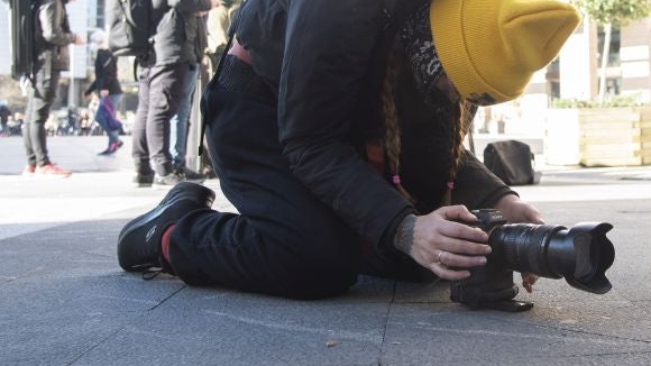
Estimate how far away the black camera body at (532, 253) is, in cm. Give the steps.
Edge pixels: (470, 273), (611, 288)
True size ≈ 30.8 cm
Size in the image = √((611 - 470)² + (288 - 273)²) = 142 px
Focal length ≈ 890 px
Depth = focal length · true size / size in the image = 890 · 30.8 / 142 = 193.0 cm
